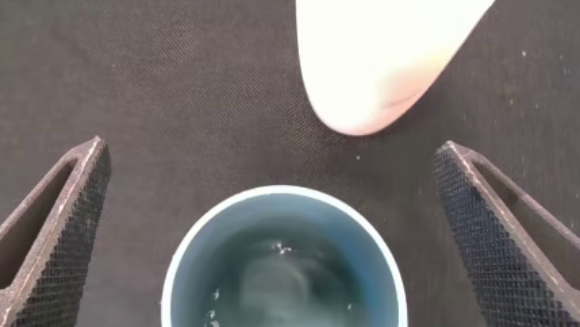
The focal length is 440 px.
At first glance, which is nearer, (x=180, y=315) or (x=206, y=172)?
(x=180, y=315)

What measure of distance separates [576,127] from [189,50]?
232 millimetres

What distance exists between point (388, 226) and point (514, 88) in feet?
0.379

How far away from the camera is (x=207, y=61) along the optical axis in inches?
11.19

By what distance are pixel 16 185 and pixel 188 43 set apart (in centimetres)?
14.2

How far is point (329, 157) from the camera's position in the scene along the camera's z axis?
0.838ft

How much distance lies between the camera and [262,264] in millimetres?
226

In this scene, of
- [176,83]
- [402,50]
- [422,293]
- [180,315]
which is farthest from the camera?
[176,83]

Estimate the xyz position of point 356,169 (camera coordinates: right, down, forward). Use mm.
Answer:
(36, 4, 252)

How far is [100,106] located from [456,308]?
23.4 centimetres

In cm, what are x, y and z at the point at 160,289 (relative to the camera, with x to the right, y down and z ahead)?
(-6.9, 6.7, 22.1)

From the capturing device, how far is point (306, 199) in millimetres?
143

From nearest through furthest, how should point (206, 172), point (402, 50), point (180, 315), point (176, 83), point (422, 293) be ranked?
point (180, 315), point (402, 50), point (422, 293), point (206, 172), point (176, 83)

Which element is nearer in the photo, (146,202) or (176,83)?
(146,202)

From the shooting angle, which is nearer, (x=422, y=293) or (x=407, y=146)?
(x=422, y=293)

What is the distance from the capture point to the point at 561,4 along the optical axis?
0.295 metres

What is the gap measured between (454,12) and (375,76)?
3.7cm

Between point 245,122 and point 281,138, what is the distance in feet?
0.081

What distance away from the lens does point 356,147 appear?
0.847ft

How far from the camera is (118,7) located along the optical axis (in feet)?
0.999

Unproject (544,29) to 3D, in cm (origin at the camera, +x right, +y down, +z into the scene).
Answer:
(15.2, -8.1, 28.9)

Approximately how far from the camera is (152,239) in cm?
23.3

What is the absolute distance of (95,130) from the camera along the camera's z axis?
10.30 inches
